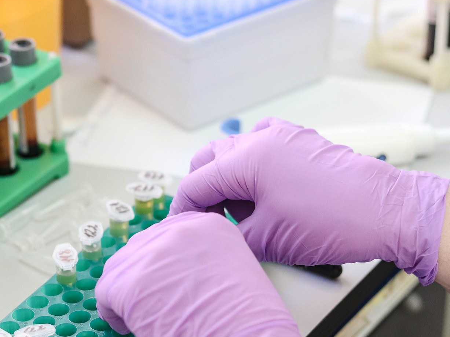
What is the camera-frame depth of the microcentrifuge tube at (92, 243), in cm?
88.5
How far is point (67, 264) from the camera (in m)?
0.87
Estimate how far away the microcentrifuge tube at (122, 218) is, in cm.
89.9
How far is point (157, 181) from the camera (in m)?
0.94
